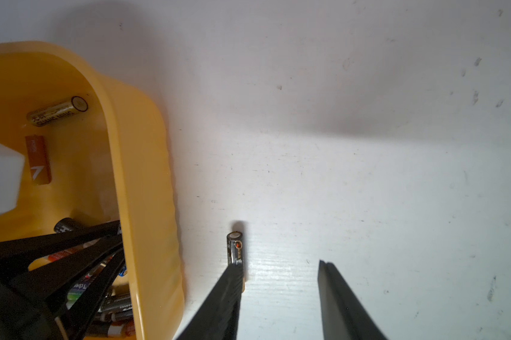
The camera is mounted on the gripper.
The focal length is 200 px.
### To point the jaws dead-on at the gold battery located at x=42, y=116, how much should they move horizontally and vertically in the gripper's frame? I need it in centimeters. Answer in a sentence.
Correction is 20.6 cm to the left and 4.0 cm up.

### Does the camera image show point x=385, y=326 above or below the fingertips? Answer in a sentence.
Point x=385, y=326 appears below the fingertips in the camera image.

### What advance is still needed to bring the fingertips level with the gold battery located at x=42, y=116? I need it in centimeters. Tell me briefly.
10.8 cm in the pointing direction.

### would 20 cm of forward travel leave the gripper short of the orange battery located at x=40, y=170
no

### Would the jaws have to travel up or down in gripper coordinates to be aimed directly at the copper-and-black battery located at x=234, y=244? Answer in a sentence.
In gripper coordinates, pointing straight at the copper-and-black battery located at x=234, y=244 requires the gripper to move down.

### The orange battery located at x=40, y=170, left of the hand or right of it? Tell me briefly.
Looks like left.

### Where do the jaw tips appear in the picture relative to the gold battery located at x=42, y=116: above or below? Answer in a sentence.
In the picture, the jaw tips are below the gold battery located at x=42, y=116.

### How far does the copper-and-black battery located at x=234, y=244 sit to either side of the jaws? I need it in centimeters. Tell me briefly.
3.6 cm to the left.

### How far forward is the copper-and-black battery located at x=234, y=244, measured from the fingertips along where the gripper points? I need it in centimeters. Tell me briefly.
About 5.8 cm, forward only.

